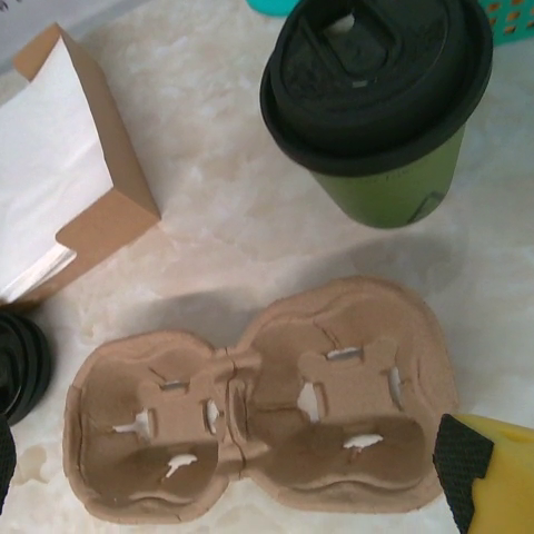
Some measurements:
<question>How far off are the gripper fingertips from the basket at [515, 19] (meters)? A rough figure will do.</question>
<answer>0.27 m</answer>
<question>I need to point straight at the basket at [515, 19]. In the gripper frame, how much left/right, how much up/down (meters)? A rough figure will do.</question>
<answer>right 0.16 m / up 0.09 m</answer>
